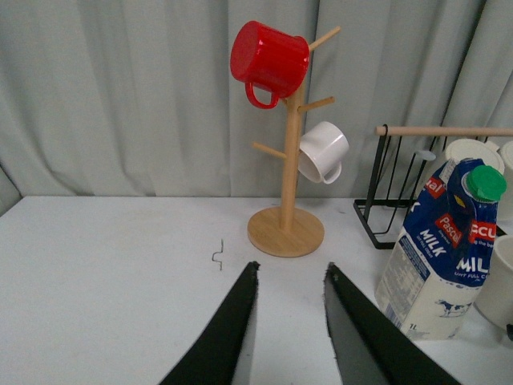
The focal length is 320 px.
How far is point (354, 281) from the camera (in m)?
0.44
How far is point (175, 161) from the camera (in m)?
0.55
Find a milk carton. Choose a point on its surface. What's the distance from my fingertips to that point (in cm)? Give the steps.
Where the fingertips would meet: at (284, 265), depth ≈ 10.2 cm
Milk carton: at (441, 249), depth ≈ 30.8 cm
Forward = object depth - fingertip depth = 30.8 - 10.2 = 20.6 cm
Right of the fingertips ≈ 17.0 cm
Down from the fingertips ≈ 2.9 cm
Total distance = sqrt(forward^2 + right^2 + down^2) = sqrt(20.6^2 + 17.0^2 + 2.9^2) = 26.9 cm
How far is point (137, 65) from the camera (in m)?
0.46
